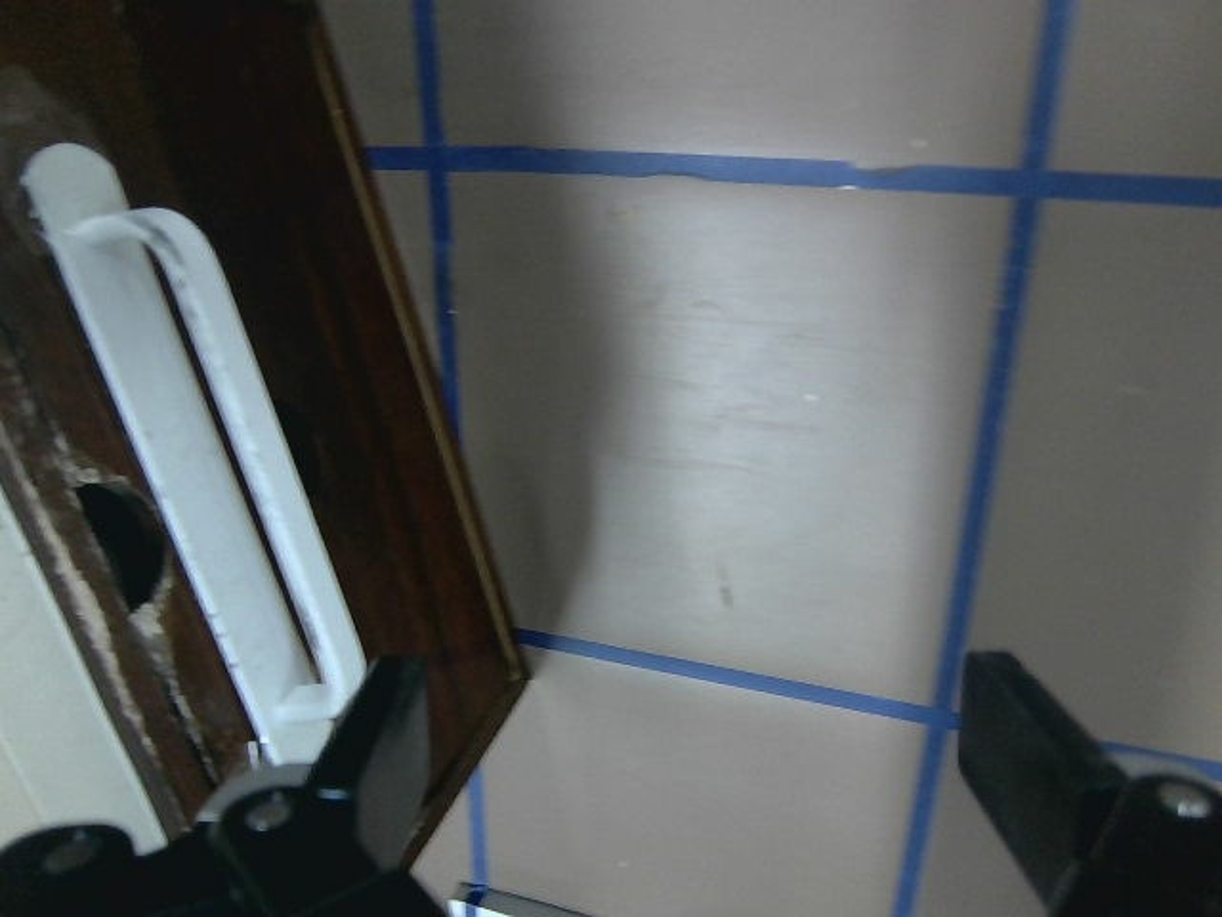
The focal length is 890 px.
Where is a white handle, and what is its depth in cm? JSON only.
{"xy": [100, 239], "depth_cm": 24.6}
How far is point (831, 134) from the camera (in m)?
0.338
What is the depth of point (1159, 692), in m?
0.380
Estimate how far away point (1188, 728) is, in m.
0.382
